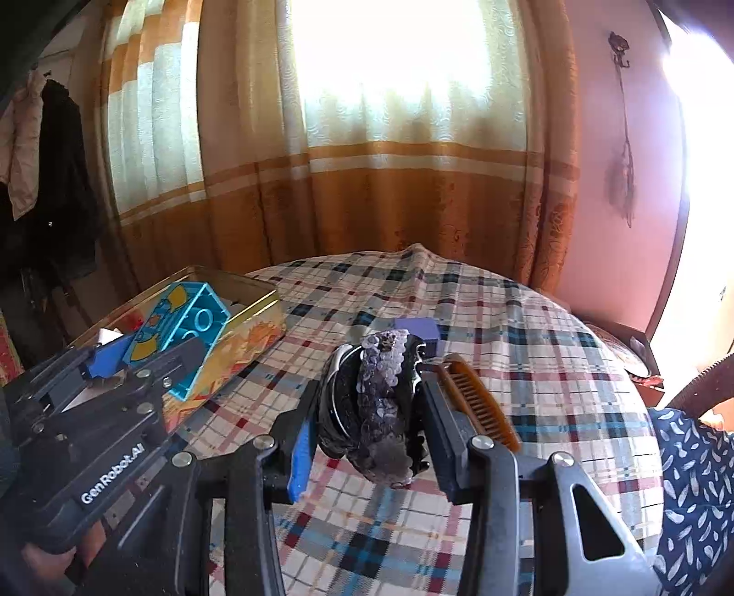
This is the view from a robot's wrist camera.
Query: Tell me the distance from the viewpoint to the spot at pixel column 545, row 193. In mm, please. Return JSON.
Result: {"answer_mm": 456}
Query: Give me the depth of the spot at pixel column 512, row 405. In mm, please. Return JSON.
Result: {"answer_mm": 189}
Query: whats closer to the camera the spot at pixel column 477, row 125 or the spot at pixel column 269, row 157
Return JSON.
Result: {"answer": "spot at pixel column 477, row 125"}
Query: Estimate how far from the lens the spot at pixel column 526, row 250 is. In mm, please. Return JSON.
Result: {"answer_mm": 525}
